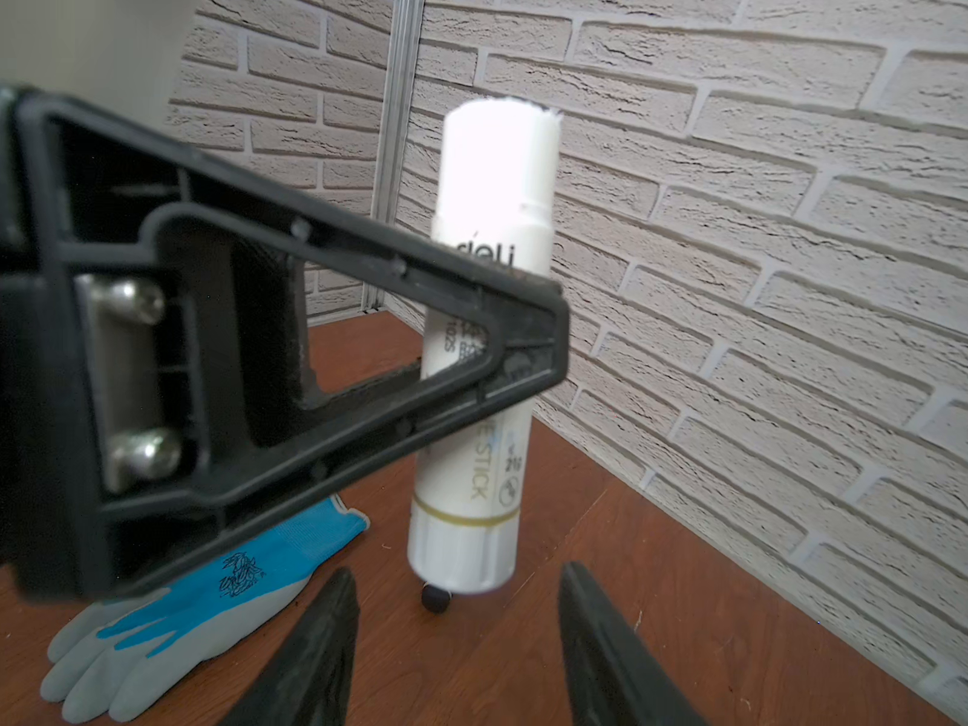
With y growing downward, would a filter keeping objects whose y is smaller than the y of the blue-and-grey glove at (120, 663) keep the white glue stick at (500, 134)?
Options: no | yes
=> yes
If this photo were flipped vertically, which side would the blue-and-grey glove at (120, 663) be on, left or right?
Options: left | right
=> left
If the picture were mirrored top-to-bottom, would the blue-and-grey glove at (120, 663) then sit nearer the bottom edge than the white glue stick at (500, 134)?
Options: no | yes
=> no
A tray lid slides in from the camera's right side. Which is hidden last: the blue-and-grey glove at (120, 663) or the white glue stick at (500, 134)?
Options: the white glue stick | the blue-and-grey glove
=> the blue-and-grey glove
In a depth map coloured red for near and blue for far, would the white glue stick at (500, 134) be redder than the blue-and-grey glove at (120, 663)?
Options: yes | no
=> yes
